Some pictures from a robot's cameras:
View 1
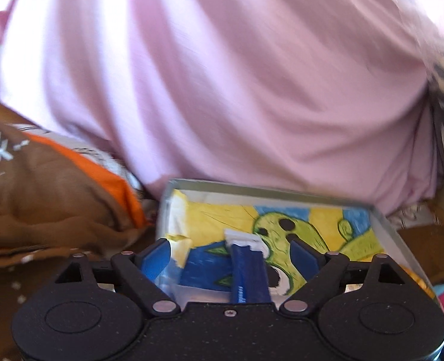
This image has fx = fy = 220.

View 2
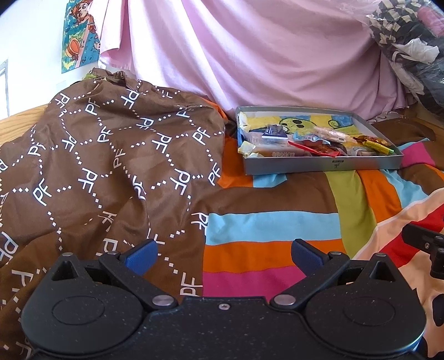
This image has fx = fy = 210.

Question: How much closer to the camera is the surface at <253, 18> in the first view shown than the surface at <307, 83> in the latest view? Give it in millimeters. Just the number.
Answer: 252

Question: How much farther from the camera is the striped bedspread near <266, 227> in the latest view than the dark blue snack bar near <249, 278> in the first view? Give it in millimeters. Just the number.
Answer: 90

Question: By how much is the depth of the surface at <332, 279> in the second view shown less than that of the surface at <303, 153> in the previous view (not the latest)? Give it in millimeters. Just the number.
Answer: 213

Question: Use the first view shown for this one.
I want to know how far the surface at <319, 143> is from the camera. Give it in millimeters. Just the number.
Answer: 287

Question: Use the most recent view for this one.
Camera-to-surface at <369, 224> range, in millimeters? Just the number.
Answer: 266

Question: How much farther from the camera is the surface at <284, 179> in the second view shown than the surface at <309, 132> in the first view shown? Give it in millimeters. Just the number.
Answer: 62

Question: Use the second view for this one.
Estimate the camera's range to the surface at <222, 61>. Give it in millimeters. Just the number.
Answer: 473

